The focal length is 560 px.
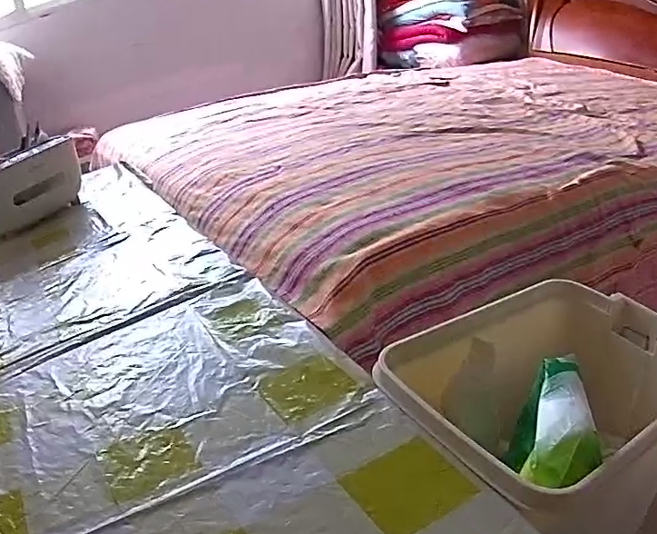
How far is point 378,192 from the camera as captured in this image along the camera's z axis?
67.7 cm

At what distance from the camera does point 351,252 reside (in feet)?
1.792

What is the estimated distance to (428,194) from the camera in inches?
25.73

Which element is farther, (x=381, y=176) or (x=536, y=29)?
(x=536, y=29)

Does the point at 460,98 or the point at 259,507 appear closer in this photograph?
the point at 259,507

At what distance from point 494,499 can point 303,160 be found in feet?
2.252

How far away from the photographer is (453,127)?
39.72 inches

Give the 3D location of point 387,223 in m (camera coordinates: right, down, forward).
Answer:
(0.062, -0.046, 0.586)

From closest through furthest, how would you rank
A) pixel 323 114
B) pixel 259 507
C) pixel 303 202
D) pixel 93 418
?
pixel 259 507
pixel 93 418
pixel 303 202
pixel 323 114

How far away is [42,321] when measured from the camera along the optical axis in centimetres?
50.4

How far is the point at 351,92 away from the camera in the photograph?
1.513 meters

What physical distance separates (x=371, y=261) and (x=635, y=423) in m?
0.278

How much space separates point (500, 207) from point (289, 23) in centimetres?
274.1

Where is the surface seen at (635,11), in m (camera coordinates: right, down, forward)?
(1.302, -1.173, 1.951)

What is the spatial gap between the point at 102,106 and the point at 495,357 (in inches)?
106.70

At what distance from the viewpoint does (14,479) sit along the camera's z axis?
29.8 cm

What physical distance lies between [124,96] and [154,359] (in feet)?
8.627

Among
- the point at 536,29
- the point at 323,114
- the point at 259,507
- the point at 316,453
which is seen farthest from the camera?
the point at 536,29

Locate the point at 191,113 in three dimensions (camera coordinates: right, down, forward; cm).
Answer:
(-38.4, -46.7, 157.3)

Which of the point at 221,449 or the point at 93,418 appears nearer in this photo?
the point at 221,449

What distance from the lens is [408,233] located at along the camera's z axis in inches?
21.91

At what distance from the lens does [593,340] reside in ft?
1.408

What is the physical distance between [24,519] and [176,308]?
24.7 cm
